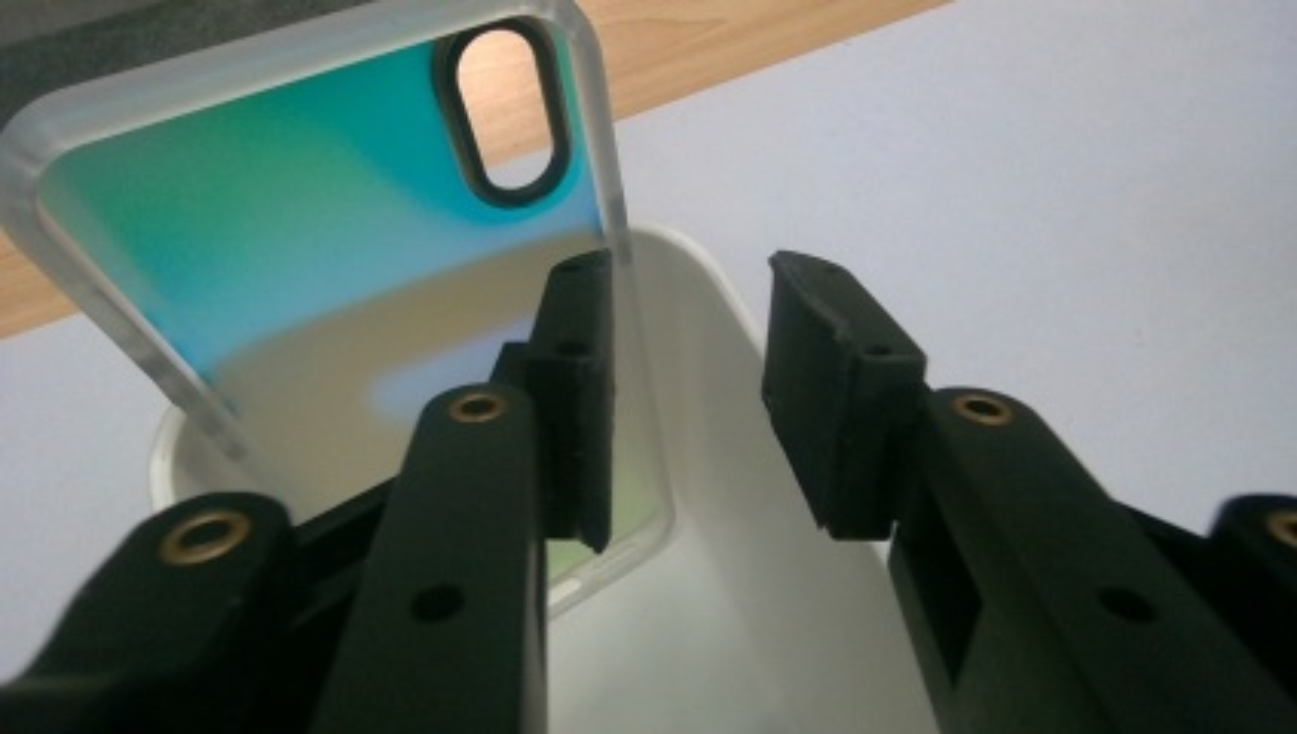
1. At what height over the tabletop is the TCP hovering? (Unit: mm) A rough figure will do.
approximately 99 mm
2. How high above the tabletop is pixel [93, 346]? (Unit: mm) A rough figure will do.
approximately 0 mm
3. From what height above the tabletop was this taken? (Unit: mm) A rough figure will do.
approximately 194 mm
